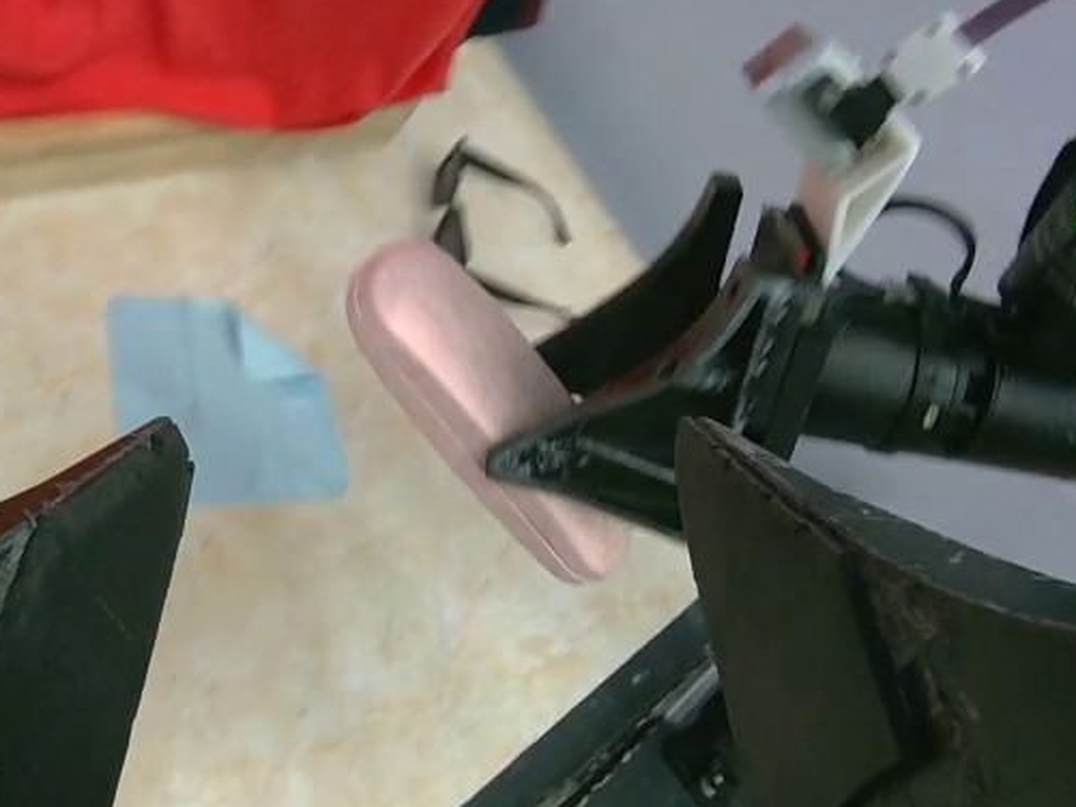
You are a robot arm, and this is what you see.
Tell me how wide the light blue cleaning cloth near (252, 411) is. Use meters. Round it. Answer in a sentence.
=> The physical width of the light blue cleaning cloth near (252, 411) comes out to 0.14 m.
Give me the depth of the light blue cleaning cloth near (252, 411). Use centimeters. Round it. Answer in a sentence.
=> In camera coordinates, the light blue cleaning cloth near (252, 411) has a depth of 51 cm.
